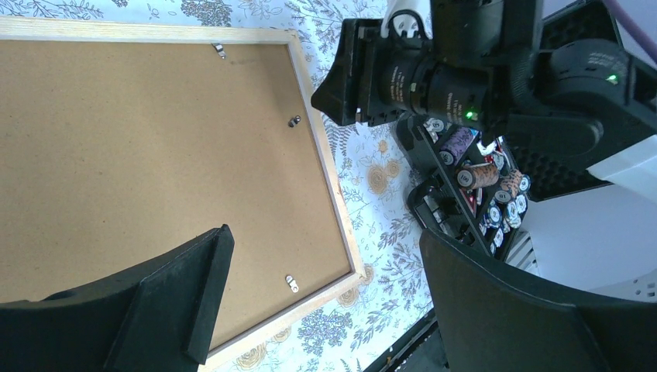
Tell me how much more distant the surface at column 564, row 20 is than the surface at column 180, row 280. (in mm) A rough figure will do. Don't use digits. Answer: four hundred twenty-three millimetres
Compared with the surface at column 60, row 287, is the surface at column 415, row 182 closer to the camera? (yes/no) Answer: no
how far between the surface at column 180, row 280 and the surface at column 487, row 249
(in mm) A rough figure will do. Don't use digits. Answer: five hundred eighty-five millimetres
